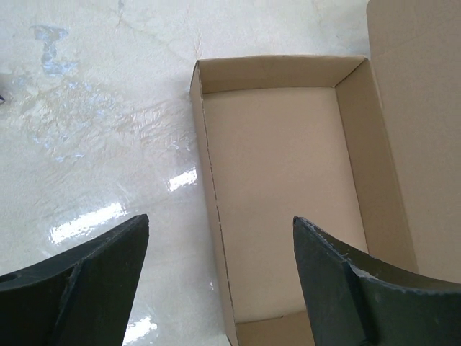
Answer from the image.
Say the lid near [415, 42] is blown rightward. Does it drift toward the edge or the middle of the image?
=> the edge
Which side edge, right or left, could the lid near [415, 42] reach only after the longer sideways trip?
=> left
